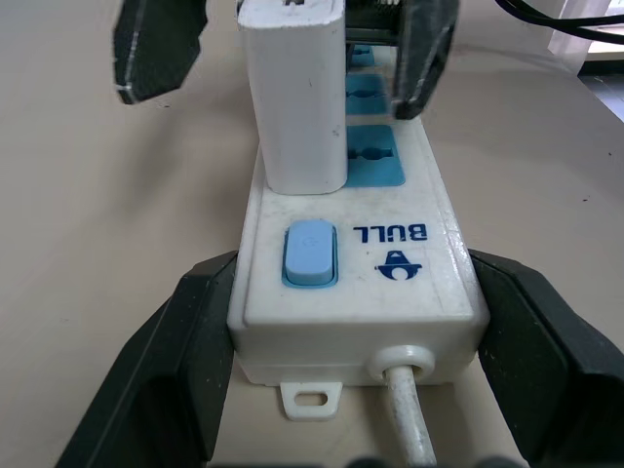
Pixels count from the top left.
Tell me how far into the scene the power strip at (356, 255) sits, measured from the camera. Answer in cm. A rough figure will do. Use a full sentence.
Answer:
From the viewpoint of this photo, the power strip at (356, 255) is 9 centimetres away.
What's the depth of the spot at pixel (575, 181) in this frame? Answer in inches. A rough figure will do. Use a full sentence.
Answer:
From the viewpoint of this photo, the spot at pixel (575, 181) is 6 inches away.
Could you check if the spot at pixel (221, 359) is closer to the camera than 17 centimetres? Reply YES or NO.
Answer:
YES.
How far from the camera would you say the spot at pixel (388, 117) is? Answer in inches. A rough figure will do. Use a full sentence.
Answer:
The estimated depth of the spot at pixel (388, 117) from the camera is 5 inches.
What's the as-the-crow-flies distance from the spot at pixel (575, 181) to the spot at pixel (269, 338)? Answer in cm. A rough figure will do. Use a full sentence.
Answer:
The estimated distance from the spot at pixel (269, 338) to the spot at pixel (575, 181) is 14 centimetres.
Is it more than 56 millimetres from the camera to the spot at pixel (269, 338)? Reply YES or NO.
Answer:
YES.
